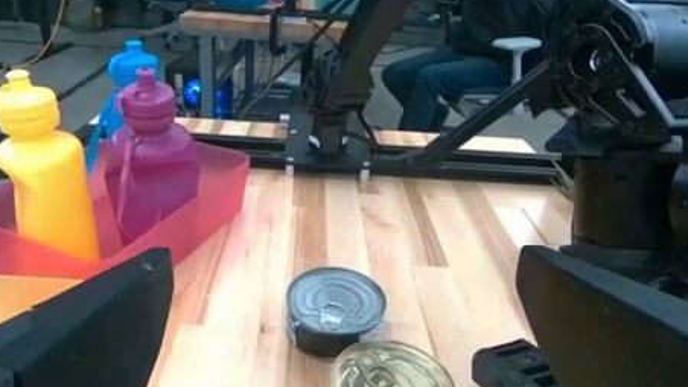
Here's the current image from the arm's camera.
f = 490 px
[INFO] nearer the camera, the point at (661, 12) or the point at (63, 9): The point at (661, 12)
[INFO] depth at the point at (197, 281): 48 centimeters
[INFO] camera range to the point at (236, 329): 42 centimeters
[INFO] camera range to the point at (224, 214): 56 centimeters
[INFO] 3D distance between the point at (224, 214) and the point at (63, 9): 403 centimeters
